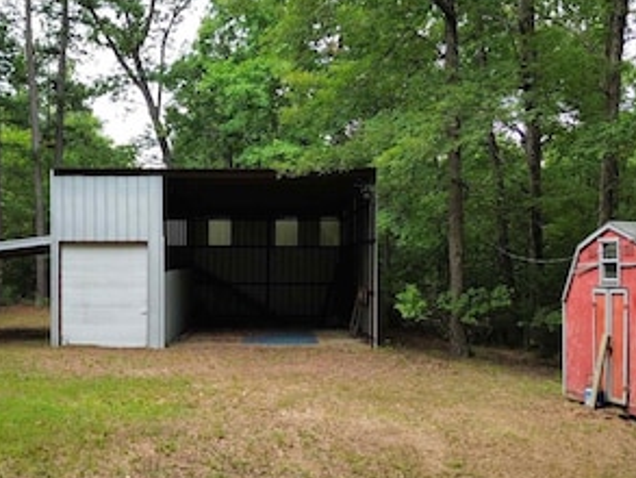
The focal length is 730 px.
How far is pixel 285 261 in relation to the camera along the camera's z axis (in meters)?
23.8

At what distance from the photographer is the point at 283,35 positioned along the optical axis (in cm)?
1591

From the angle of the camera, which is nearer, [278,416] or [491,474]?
[491,474]

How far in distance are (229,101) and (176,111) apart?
391 cm

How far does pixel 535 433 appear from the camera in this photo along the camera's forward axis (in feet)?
29.1

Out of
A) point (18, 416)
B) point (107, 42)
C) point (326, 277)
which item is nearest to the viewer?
point (18, 416)

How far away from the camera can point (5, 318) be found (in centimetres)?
2316

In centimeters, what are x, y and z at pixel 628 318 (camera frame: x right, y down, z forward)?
(410, 107, 1004)

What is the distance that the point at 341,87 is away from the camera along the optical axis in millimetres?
16604

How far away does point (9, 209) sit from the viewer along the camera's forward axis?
30.1 meters

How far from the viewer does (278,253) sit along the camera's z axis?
23751 millimetres

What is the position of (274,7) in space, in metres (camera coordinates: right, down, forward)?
(-0.97, -4.99, 16.09)

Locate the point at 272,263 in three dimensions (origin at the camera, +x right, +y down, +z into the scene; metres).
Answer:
(-1.51, 0.82, 23.72)

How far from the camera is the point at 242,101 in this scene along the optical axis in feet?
85.6

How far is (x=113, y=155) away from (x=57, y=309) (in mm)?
17055

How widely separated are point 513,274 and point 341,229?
6742 millimetres

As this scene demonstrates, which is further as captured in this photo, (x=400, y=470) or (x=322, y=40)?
(x=322, y=40)

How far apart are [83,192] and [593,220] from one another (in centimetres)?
1195

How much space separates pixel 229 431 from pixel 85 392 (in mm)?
3043

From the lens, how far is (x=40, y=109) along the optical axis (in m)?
30.4

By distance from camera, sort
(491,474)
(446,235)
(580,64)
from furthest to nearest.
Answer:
(446,235) → (580,64) → (491,474)

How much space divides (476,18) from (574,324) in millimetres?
7546

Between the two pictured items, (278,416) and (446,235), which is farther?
(446,235)
